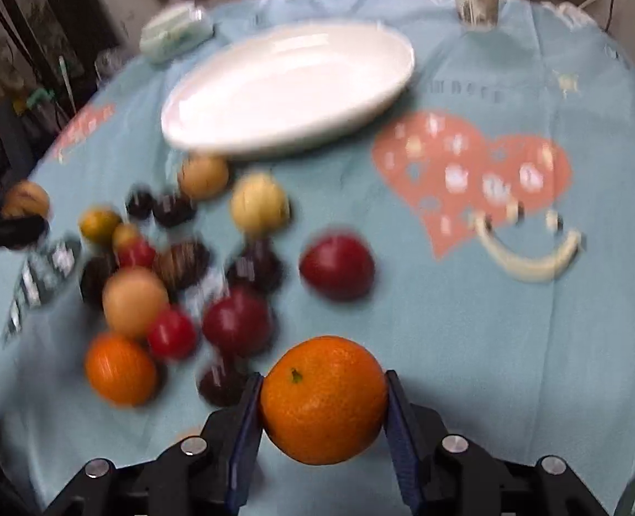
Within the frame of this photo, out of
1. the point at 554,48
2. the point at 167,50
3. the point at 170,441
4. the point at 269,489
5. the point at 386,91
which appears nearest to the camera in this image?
the point at 269,489

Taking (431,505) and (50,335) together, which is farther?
(50,335)

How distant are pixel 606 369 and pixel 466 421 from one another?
9.0 cm

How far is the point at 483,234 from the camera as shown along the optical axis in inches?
7.53

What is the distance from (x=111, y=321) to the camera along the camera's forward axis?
18.2cm

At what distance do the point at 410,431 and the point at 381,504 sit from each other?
0.090 meters

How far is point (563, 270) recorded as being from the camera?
0.542 ft

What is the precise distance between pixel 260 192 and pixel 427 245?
0.354 feet

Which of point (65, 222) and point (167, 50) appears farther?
point (167, 50)

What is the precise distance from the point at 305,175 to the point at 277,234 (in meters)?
0.053

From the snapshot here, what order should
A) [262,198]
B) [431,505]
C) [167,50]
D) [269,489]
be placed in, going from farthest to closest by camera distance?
[167,50]
[262,198]
[269,489]
[431,505]

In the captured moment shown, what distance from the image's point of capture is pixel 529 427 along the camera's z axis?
0.421 feet

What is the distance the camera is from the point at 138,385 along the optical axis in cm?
16.7

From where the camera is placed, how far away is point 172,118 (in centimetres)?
30.6

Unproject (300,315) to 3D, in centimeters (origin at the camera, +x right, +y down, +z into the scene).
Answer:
(-1.0, 3.3, 19.2)

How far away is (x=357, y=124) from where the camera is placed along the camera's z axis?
0.251 meters

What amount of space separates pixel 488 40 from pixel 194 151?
0.365 m

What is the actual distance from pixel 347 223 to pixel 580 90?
0.946ft

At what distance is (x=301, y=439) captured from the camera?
3.31 inches

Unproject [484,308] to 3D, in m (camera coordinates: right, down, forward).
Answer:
(0.091, 0.026, 0.168)

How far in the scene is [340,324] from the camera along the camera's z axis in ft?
0.603

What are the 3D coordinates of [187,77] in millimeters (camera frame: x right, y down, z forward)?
(-152, -217, 340)

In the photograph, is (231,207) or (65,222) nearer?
(231,207)
